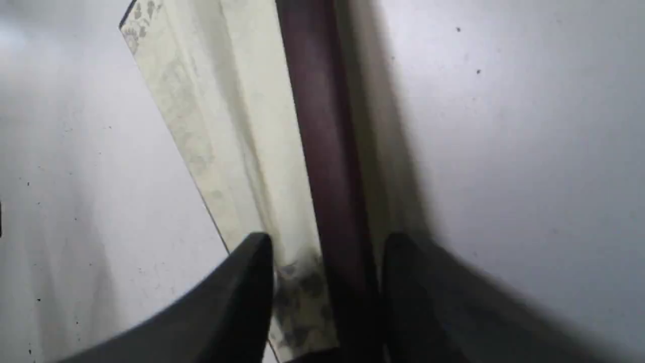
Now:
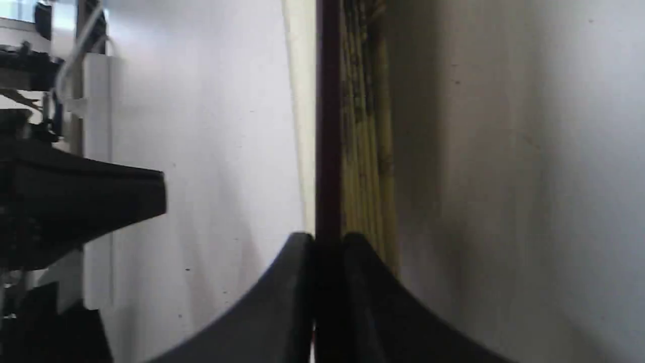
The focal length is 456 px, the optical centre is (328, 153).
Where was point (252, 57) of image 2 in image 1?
[109, 70]
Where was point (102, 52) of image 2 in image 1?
out of view
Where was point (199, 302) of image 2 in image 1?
[51, 335]
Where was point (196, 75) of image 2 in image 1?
[51, 86]
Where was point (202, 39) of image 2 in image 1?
[59, 47]
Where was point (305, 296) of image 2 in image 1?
on the gripper
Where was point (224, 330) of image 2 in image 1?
on the gripper
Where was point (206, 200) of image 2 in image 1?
[59, 222]
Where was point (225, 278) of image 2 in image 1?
[78, 307]
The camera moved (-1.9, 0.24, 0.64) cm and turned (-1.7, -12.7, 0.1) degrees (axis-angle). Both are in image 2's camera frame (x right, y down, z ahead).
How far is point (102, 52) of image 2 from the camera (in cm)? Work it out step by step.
In image 1: out of view, so can't triangulate
Estimated depth ≈ 77.5 cm
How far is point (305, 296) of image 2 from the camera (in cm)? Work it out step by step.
In image 1: it moves with the camera, so can't triangulate
Estimated depth ≈ 9.6 cm
